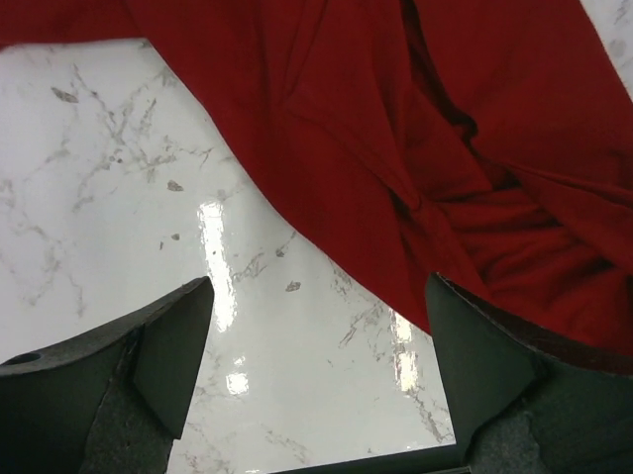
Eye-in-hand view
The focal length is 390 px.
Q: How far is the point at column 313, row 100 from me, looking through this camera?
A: 22cm
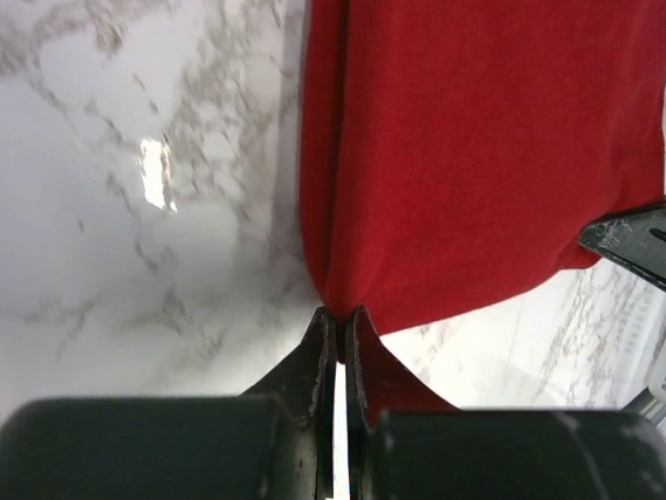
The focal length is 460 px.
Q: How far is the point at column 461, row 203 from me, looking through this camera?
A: 18cm
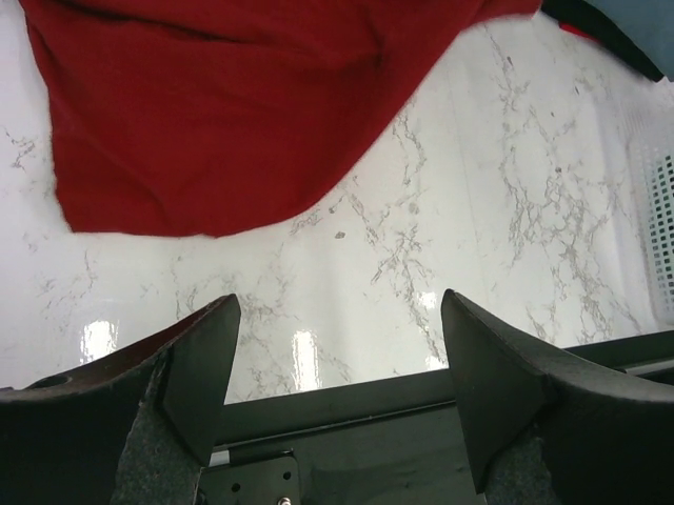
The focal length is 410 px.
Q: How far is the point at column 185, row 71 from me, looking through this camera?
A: 35cm
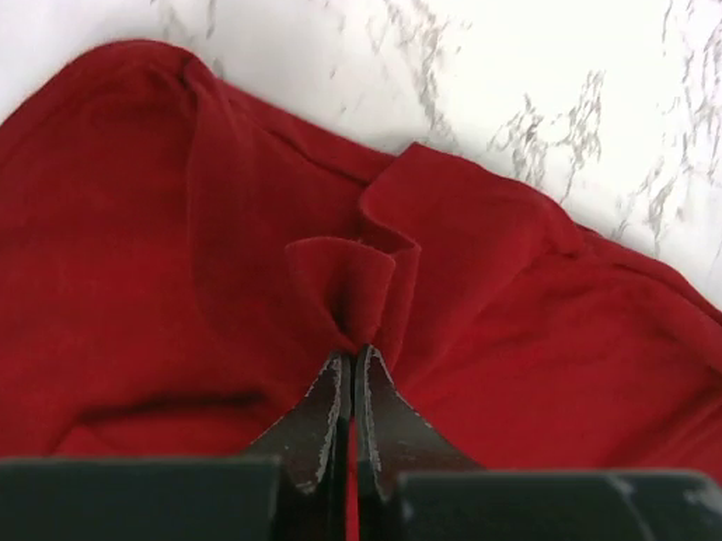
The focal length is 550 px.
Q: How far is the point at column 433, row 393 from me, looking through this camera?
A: 29cm
